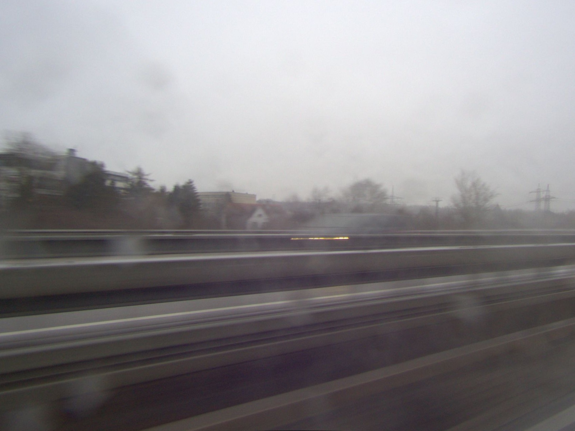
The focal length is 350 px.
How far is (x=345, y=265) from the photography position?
3.23 m

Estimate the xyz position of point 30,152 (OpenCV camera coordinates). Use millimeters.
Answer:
(-22035, -5158, 31384)

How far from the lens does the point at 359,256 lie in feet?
11.0

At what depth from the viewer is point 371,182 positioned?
5666cm

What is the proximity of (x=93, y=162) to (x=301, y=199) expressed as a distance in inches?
1770

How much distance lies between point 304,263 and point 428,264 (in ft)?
5.23

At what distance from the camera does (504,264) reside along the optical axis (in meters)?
6.35

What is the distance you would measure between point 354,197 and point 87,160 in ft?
174

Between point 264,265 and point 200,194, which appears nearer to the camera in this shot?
point 264,265

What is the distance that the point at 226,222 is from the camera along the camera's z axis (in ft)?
66.5

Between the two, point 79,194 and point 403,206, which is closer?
point 403,206

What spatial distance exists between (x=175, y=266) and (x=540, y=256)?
5.28 metres

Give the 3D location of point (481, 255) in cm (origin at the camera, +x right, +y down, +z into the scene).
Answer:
(239, 47, 426)

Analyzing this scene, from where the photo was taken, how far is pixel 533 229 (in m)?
6.84

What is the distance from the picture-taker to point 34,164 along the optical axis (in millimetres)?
32679

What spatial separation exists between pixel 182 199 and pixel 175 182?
387 centimetres

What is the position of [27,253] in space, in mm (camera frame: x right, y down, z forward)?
(-2237, 314, 3144)

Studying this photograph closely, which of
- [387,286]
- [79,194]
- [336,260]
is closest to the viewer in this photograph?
[336,260]

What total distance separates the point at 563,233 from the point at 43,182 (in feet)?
123

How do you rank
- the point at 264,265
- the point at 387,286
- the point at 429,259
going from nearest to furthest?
the point at 264,265, the point at 429,259, the point at 387,286

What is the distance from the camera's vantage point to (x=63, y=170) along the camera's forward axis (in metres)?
34.3

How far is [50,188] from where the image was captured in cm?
3253

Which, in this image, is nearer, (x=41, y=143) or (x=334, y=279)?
(x=334, y=279)
